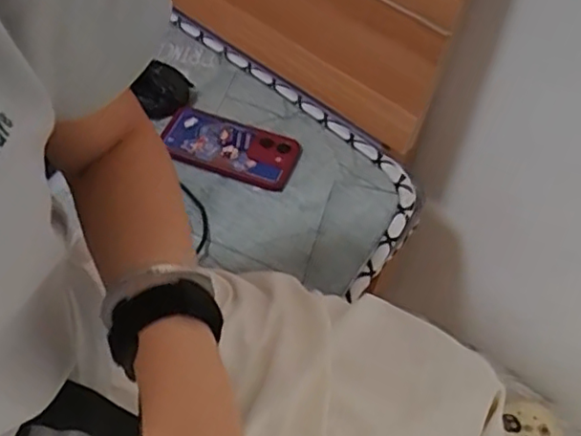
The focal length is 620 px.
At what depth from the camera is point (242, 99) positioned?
0.787 meters

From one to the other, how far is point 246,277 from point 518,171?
0.336m

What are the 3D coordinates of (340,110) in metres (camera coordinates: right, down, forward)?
(0.061, -0.132, 0.756)

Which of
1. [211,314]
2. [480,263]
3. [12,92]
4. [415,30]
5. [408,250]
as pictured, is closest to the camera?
[12,92]

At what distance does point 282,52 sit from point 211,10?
0.116 metres

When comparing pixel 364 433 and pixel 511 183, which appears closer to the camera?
pixel 364 433

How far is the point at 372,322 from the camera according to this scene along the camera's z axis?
572 mm

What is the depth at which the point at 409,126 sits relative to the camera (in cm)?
70.5

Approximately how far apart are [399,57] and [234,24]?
24.5cm

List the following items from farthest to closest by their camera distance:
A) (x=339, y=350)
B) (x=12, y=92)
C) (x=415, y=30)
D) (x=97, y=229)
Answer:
(x=415, y=30)
(x=339, y=350)
(x=97, y=229)
(x=12, y=92)

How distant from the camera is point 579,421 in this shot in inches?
38.80

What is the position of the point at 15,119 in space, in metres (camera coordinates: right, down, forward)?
(-0.106, -0.038, 0.240)

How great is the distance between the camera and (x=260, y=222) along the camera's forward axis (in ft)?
2.277

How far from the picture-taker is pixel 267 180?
71.1 cm

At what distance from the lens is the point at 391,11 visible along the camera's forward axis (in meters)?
0.635

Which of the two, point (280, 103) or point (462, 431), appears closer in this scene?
point (462, 431)

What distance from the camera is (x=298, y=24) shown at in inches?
28.57

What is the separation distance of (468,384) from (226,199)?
0.324m

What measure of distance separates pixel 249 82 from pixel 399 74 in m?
0.221

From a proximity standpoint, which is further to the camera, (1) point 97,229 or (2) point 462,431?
(2) point 462,431

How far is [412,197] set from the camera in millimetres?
714

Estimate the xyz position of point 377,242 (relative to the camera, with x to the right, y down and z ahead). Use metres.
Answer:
(0.097, 0.027, 0.686)

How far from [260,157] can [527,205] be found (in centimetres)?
32.7
